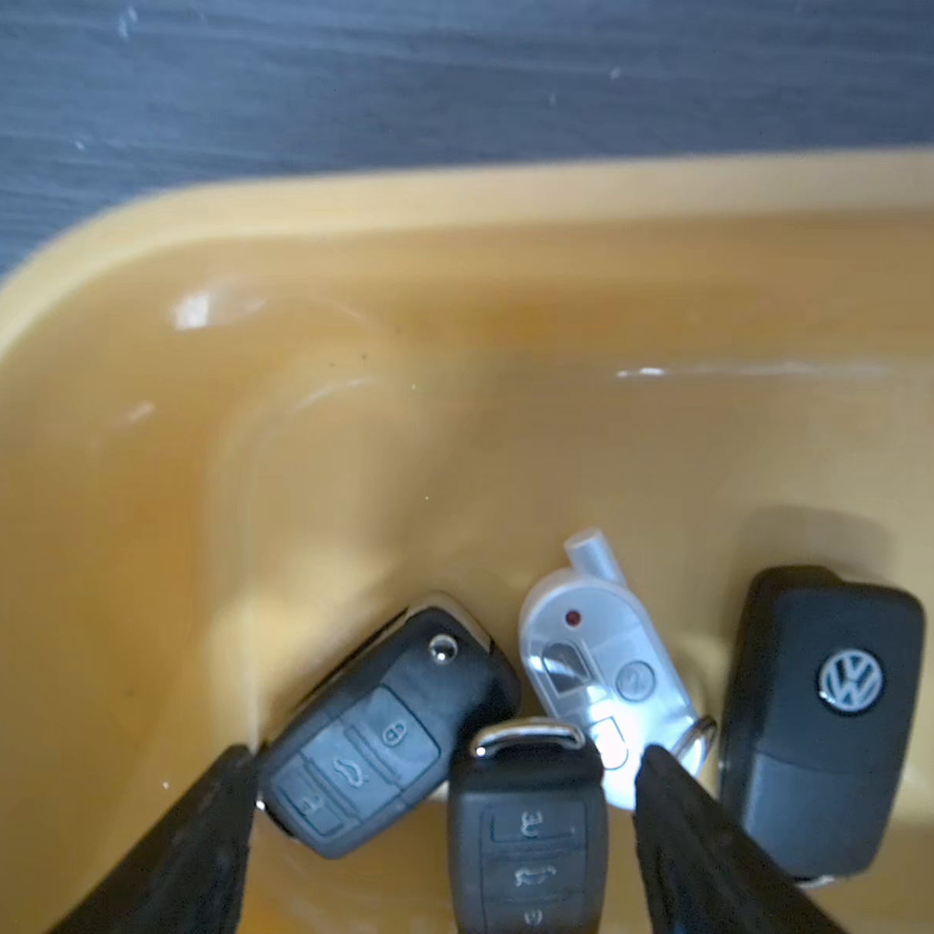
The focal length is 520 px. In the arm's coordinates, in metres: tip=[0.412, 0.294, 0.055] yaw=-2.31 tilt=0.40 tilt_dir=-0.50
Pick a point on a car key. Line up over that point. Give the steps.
Car key: pixel (528, 833)
Going straight down, the gripper lands at: (468, 736)
Error right in the image: about 0.012 m
Error up in the image: about -0.015 m
Image right, in the arm's axes = (cos(yaw), sin(yaw)) = (cos(-2.31), sin(-2.31)) = (-0.674, -0.739)
Image up, in the arm's axes = (-sin(yaw), cos(yaw)) = (0.739, -0.674)
Move = error right * image right + error up * image up = 0.012 * (-0.674, -0.739) + (-0.015) * (0.739, -0.674) = (-0.019, 0.001) m
Target = tip + move = (0.412, 0.294) + (-0.019, 0.001) = (0.393, 0.295) m
Distance to move = sqrt((-0.019)^2 + 0.001^2) = 0.019 m
Lined up before moving (within 0.02 m)? 0.019 < 0.02, so yes
